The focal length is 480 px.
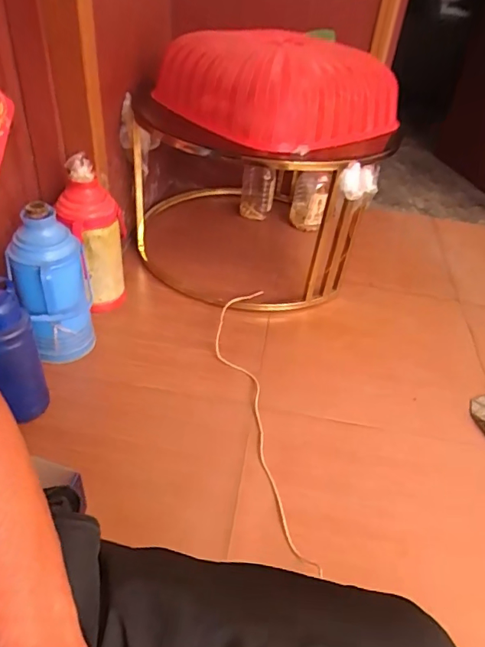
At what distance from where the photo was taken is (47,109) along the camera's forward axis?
1.066 m

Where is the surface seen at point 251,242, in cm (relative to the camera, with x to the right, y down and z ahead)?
(3.0, -27.5, 161.5)

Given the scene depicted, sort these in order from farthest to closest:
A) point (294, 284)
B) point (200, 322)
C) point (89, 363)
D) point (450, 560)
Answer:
point (294, 284) → point (200, 322) → point (89, 363) → point (450, 560)

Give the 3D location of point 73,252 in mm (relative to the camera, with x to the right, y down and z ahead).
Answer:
(-368, -154, 1042)

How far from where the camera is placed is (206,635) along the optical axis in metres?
0.332

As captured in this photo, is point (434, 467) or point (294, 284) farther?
point (294, 284)

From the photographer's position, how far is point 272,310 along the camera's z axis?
1.377 metres

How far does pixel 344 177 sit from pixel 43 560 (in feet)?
3.454

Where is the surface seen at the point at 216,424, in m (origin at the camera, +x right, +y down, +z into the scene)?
(-0.057, 0.218, 1.029)

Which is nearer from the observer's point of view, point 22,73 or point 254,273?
point 22,73

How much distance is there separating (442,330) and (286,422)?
1.965 feet

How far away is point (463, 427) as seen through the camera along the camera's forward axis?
111.6cm

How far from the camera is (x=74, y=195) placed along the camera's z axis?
3.618 feet

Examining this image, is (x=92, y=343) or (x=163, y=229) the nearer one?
(x=92, y=343)

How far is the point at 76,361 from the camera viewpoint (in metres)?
1.157

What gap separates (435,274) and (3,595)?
1.515m

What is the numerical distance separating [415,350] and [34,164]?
106.7cm

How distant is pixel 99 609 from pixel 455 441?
0.931 meters

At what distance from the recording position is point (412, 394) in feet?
3.894

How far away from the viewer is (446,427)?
3.641 feet

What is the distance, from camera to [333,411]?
112.1cm

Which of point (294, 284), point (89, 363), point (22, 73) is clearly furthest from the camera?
point (294, 284)

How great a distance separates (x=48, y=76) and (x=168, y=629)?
1079 millimetres
